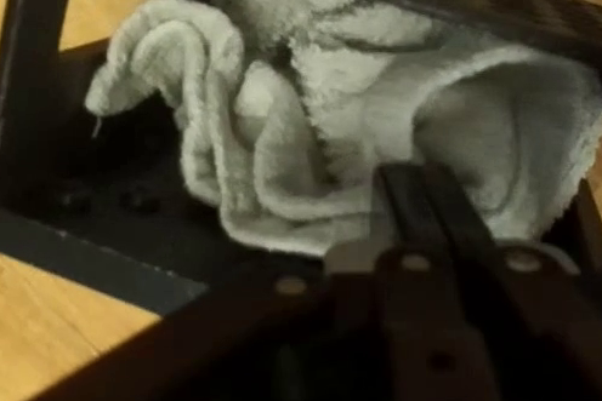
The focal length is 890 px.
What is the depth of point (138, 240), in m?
0.19
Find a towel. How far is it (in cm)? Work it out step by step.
Position in the image: (348, 110)
Edge pixels: (104, 63), (573, 195)
Size in pixels = sqrt((573 - 104)^2 + (195 - 63)^2) = 487 px
True size ≈ 11.3 cm
Depth = focal length * true size / size in pixels = 890 * 11.3 / 487 = 20.7 cm
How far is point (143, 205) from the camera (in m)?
0.21
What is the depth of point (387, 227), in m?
0.15
